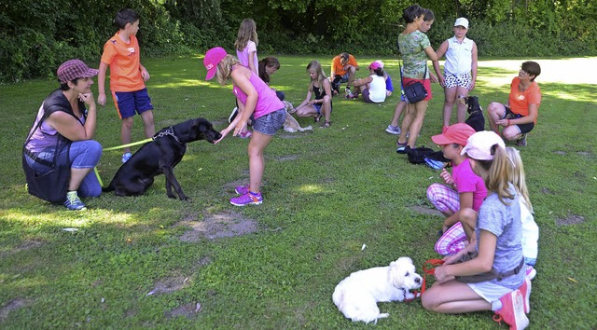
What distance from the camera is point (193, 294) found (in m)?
3.18

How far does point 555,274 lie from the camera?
3422mm

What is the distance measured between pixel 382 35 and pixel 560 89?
1748cm

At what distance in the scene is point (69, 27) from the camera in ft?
56.4

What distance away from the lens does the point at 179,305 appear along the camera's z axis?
3.08 m

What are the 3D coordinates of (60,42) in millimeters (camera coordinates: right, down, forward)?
(-8141, -4190, 15914)

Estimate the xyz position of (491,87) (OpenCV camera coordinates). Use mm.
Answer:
(4974, -2011, 12031)

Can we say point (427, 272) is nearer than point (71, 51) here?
Yes

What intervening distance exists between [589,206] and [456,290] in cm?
258

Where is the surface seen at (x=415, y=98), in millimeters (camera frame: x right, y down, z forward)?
(1535, -875, 6109)

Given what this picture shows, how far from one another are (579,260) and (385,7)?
26550mm

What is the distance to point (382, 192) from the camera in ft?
16.4

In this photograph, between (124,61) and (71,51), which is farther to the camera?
(71,51)

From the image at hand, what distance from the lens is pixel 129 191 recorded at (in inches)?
187

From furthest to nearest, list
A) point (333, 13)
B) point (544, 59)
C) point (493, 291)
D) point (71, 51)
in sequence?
point (333, 13)
point (544, 59)
point (71, 51)
point (493, 291)

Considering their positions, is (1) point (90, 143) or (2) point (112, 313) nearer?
(2) point (112, 313)

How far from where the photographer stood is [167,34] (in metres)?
21.9

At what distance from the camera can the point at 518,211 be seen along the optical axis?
281 centimetres

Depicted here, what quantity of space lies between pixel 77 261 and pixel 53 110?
1490mm

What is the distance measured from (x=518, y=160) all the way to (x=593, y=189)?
2807 mm

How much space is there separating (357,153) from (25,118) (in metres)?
5.94

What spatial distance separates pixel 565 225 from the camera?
13.9ft

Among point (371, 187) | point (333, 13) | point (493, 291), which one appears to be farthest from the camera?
point (333, 13)
